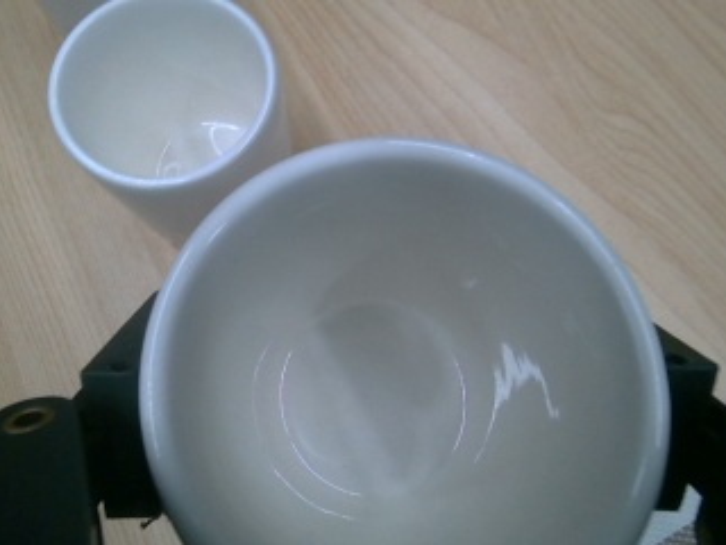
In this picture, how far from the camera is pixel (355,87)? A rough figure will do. Close to 21 centimeters.
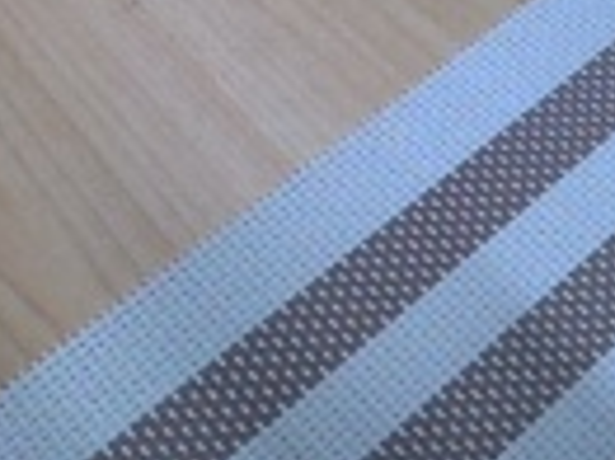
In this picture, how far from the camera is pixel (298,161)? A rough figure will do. Close to 16 centimeters.
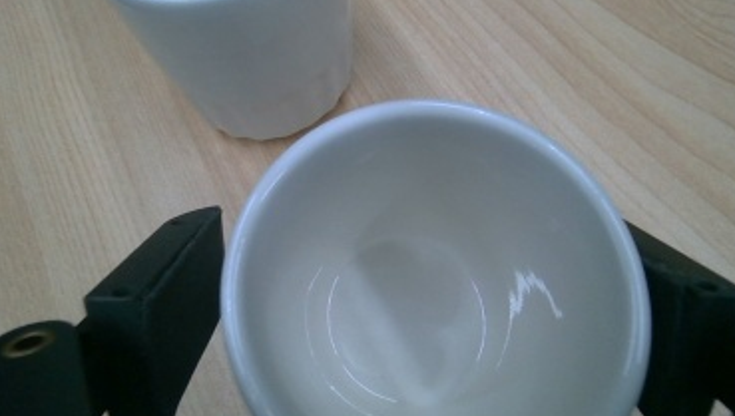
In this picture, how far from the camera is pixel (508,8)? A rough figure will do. Close to 17 centimeters.
